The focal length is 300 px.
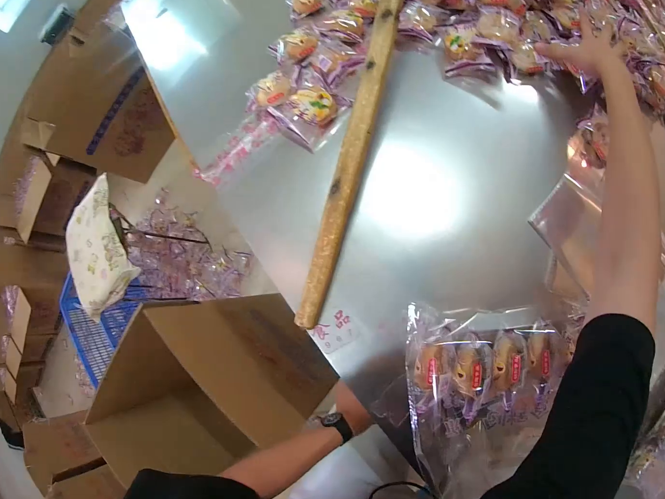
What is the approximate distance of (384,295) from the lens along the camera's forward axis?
3.374 feet

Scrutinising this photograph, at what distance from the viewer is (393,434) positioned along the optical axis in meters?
0.327

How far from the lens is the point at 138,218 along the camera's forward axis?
1.261 m

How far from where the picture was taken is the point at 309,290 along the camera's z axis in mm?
340

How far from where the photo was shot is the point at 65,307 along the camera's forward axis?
968 mm

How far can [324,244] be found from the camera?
0.333 m

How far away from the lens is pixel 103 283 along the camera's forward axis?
2.219 feet

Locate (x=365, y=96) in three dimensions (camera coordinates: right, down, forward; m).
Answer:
(0.041, -0.177, 0.314)

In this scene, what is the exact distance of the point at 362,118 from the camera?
1.037 feet

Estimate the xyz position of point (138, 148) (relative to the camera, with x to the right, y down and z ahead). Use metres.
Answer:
(-0.894, -0.461, 1.105)

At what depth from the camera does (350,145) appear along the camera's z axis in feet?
1.051

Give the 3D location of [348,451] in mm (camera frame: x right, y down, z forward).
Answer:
(32, 335, 409)
